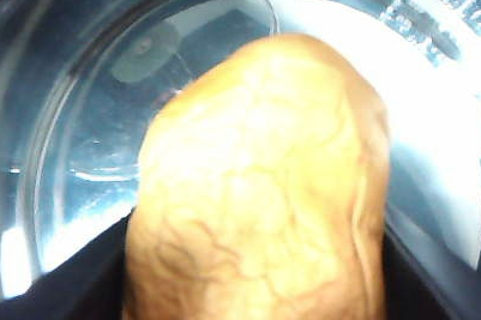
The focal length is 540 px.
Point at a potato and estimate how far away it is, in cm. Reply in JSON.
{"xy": [258, 209], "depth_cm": 8.5}
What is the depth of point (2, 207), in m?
0.156
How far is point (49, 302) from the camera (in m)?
0.081
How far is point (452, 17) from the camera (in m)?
0.150
